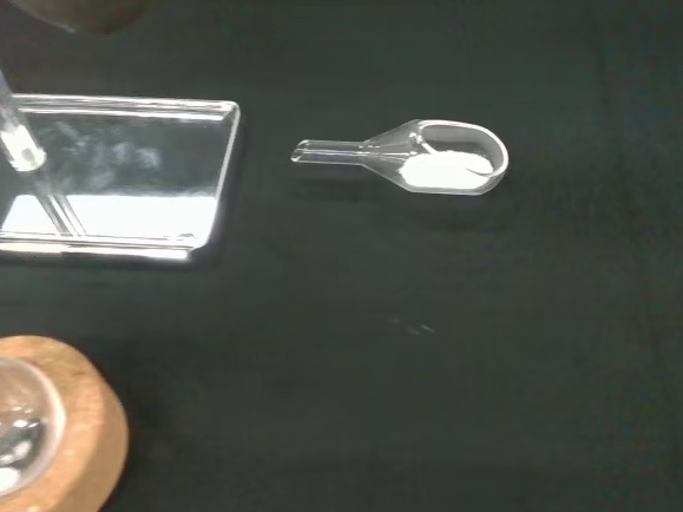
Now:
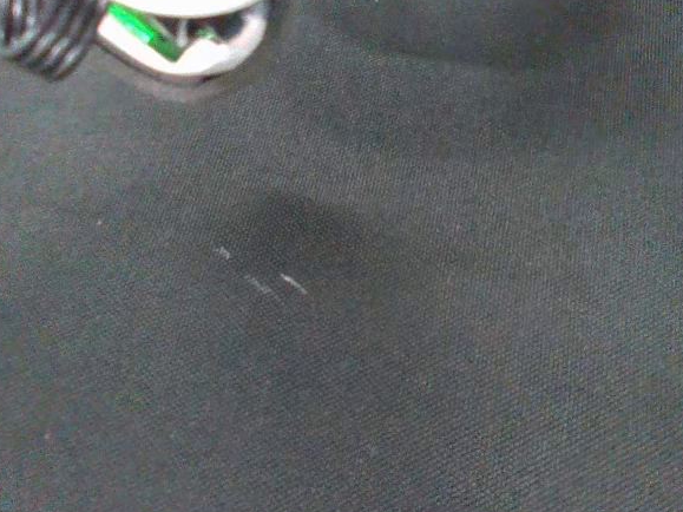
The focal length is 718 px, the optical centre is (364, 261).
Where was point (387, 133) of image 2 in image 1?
[454, 260]
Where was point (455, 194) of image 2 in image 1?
[489, 282]
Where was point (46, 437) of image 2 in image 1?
[347, 396]
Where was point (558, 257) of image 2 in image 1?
[536, 303]
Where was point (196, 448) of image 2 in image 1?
[408, 393]
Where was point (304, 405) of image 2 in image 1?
[446, 372]
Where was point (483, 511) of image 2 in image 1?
[524, 401]
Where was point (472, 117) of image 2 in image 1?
[489, 249]
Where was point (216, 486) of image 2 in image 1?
[419, 405]
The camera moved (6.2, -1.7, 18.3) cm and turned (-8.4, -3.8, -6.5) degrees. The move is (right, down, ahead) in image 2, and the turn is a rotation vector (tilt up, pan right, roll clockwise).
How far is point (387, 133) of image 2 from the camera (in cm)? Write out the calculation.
Same point in image 1: (454, 260)
Lens distortion: small
Without the rotation = (454, 260) rotated by (8.4, 3.8, 6.5) degrees = (510, 167)
Shift in x = 510 - 387 = 123 px
Pixels from centre = 510 - 364 = 146 px
Depth = (focal length * move right - pixels from centre * move ahead) / shift = (718 * 6.2 - 146 * 18.3) / 123 = (4451.6 - 2671.8) / 123 = 1779.8 / 123 = 14.5 cm
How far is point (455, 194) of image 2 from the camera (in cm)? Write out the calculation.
Same point in image 1: (489, 282)
Lens distortion: small
Without the rotation = (489, 282) rotated by (8.4, 3.8, 6.5) degrees = (542, 193)
Shift in x = 542 - 455 = 87 px
Pixels from centre = 542 - 364 = 178 px
Depth = (focal length * move right - pixels from centre * move ahead) / shift = (718 * 6.2 - 178 * 18.3) / 87 = (4451.6 - 3257.4) / 87 = 1194.2 / 87 = 13.7 cm
